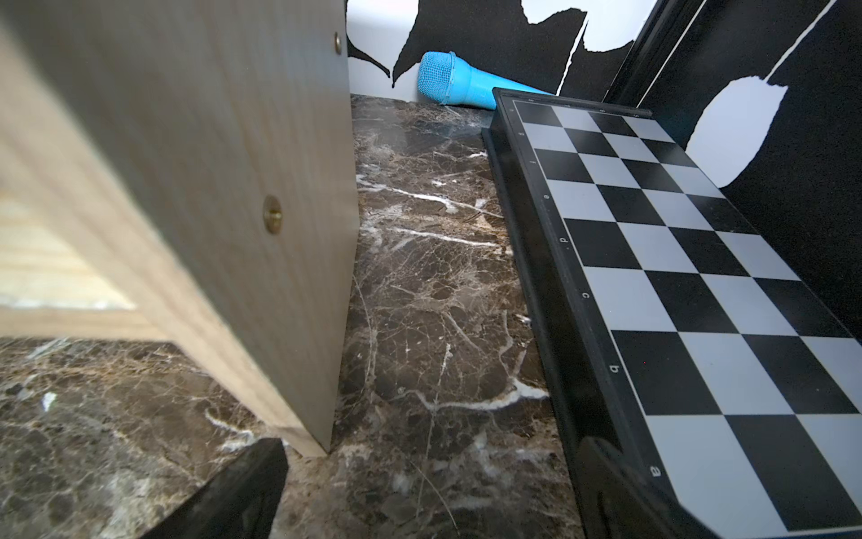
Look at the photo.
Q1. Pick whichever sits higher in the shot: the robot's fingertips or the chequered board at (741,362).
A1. The chequered board at (741,362).

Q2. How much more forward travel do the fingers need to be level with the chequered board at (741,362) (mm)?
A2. Around 60 millimeters.

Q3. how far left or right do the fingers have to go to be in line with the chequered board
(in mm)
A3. Right by 161 millimeters.

